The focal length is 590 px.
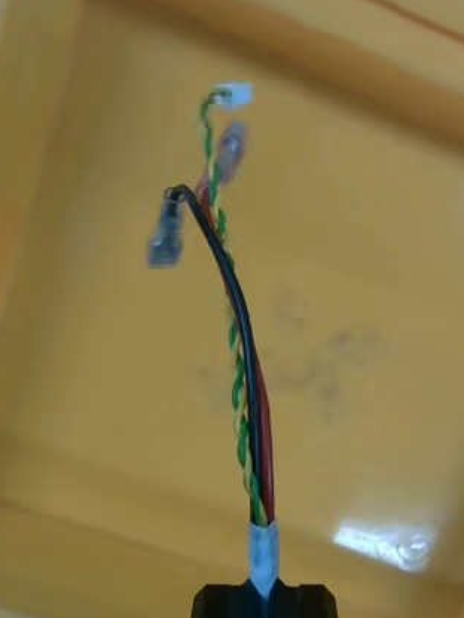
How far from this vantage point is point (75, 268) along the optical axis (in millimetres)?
287

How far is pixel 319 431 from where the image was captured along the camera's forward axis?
1.010 ft

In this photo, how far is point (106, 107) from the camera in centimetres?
26.4

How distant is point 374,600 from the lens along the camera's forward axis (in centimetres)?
34.0

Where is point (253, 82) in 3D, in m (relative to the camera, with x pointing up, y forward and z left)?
(0.099, 0.258, -0.010)

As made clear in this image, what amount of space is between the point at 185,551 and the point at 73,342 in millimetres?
137

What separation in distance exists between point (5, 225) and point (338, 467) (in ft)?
0.676

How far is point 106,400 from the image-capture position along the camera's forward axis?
30.7cm

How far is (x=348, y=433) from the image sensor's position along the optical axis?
1.010ft

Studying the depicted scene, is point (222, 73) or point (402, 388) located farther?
point (402, 388)

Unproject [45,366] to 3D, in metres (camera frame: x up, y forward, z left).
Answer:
(-0.029, 0.302, 0.094)

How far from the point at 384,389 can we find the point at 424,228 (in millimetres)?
85

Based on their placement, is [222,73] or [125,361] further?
[125,361]

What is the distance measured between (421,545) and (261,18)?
11.24 inches

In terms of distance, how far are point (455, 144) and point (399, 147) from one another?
26 millimetres

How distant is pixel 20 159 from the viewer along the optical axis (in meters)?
0.254

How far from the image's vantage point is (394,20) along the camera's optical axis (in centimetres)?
19.1

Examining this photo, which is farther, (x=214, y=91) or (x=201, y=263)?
(x=201, y=263)

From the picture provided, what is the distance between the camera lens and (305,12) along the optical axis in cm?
19.1

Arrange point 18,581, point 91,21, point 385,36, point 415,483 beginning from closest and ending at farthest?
point 385,36
point 91,21
point 18,581
point 415,483

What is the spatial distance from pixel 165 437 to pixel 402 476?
0.130m

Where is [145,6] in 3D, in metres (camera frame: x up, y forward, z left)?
(0.127, 0.249, 0.036)

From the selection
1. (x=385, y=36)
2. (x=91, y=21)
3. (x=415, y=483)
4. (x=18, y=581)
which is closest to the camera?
(x=385, y=36)
